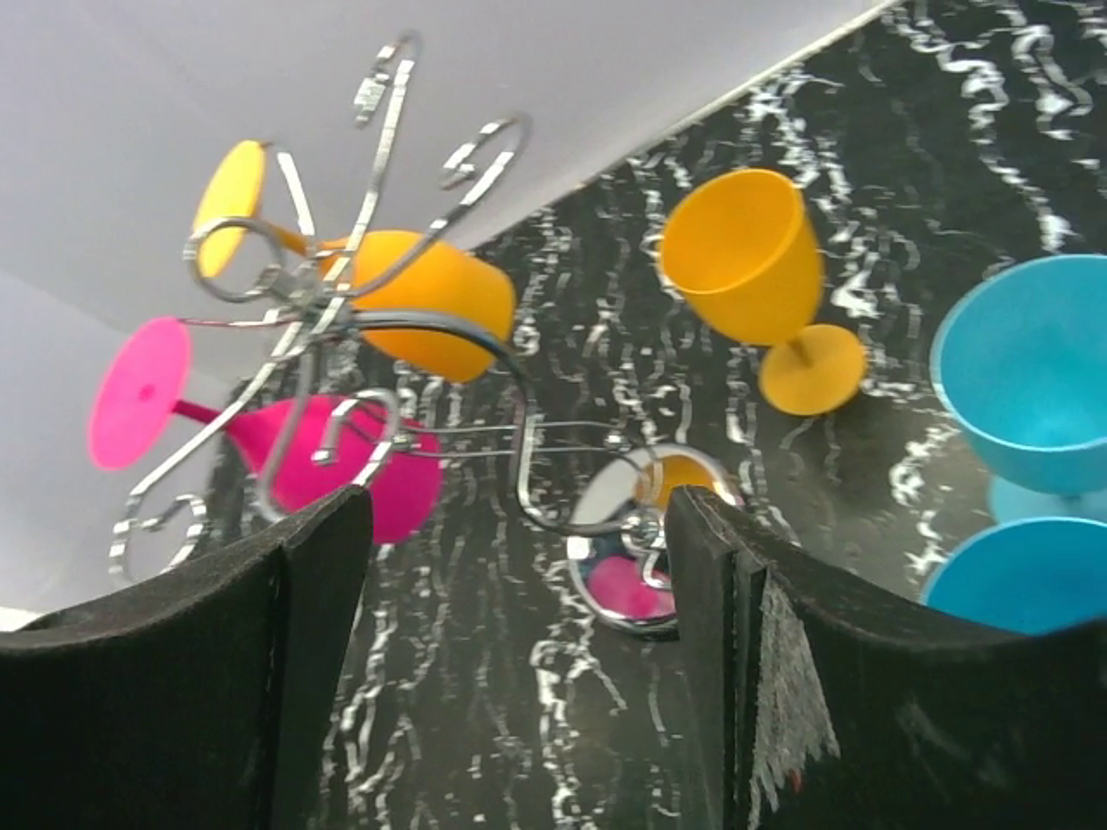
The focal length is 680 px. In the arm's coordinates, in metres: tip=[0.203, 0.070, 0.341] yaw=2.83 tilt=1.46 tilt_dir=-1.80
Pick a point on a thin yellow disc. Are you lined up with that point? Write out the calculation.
Thin yellow disc: pixel (813, 372)
Going straight down, the gripper lands at: (878, 698)
Offset right in the picture ≈ 0.010 m (measured in the arm's xy plane; from this camera angle, the point appears left of the landing spot)
Offset up in the picture ≈ 0.220 m
Picture right, in the arm's axes = (cos(yaw), sin(yaw)) = (cos(2.83), sin(2.83)) = (-0.952, 0.307)
Picture up, in the arm's axes = (-sin(yaw), cos(yaw)) = (-0.307, -0.952)
Move = offset right · picture right + offset up · picture up = 0.010 · (-0.952, 0.307) + 0.220 · (-0.307, -0.952) = (-0.077, -0.206) m
Goal = tip + move = (0.203, 0.070) + (-0.077, -0.206) = (0.126, -0.136) m
Distance to move = √((-0.077)² + (-0.206)²) = 0.220 m
Lined up (within 0.02 m)? 0.220 ≥ 0.02, so no
